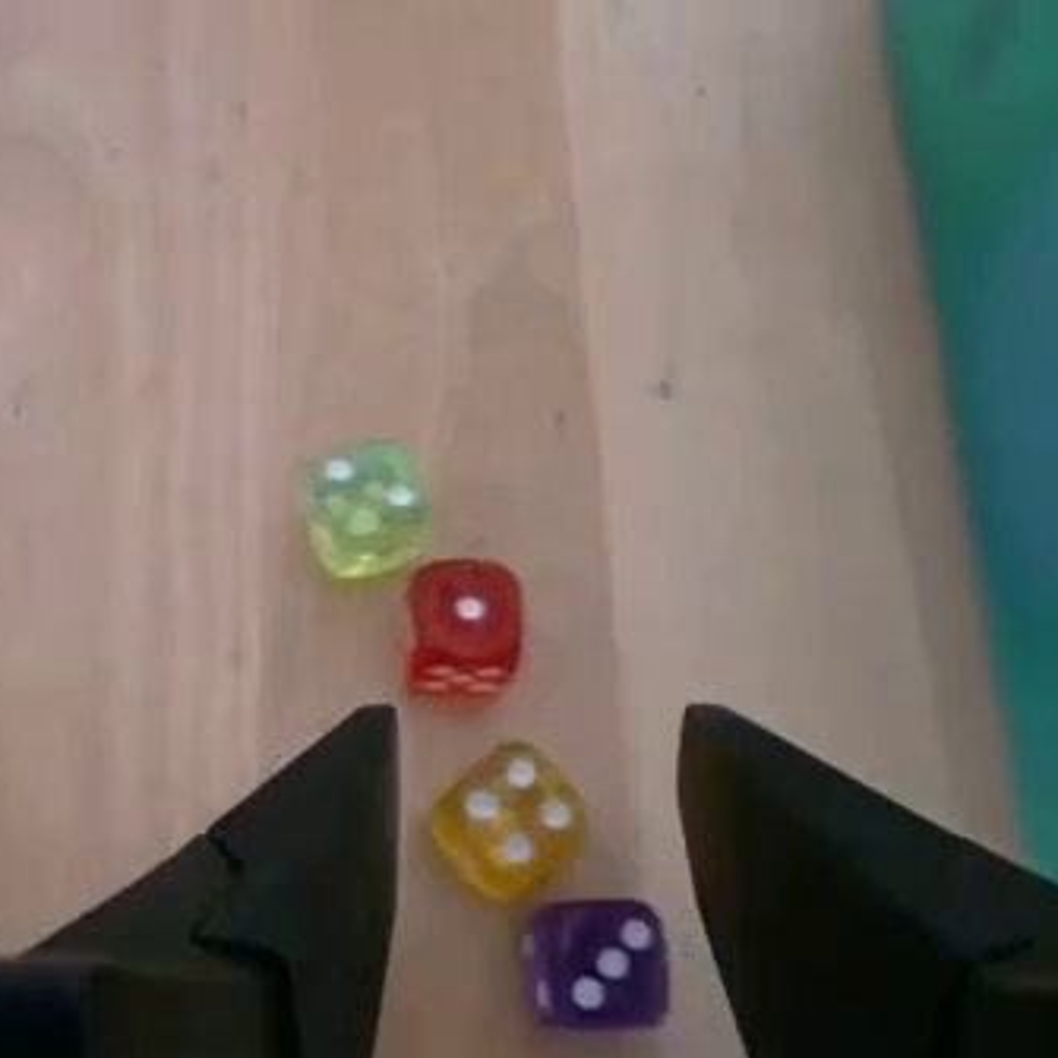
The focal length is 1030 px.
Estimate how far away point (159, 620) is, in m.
0.132
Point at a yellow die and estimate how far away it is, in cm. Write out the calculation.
Pixel: (506, 822)
Edges: (459, 873), (560, 772)
Size in pixels = √((560 − 459)² + (873 − 772)²) = 143 px
True size ≈ 1.6 cm
Depth = focal length × true size / size in pixels = 1030 × 1.6 / 143 = 11.5 cm
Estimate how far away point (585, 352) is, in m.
0.161
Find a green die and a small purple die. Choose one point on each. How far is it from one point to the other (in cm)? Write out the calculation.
Green die: at (364, 484), depth ≈ 13.0 cm
Small purple die: at (598, 977), depth ≈ 11.1 cm
Difference across the image ≈ 6.1 cm
Depth difference = 13.0 − 11.1 = 1.9 cm
Distance = √(difference across the image² + depth difference²) = √(6.1² + 1.9²) = 6.4 cm
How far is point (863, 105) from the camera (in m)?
0.195
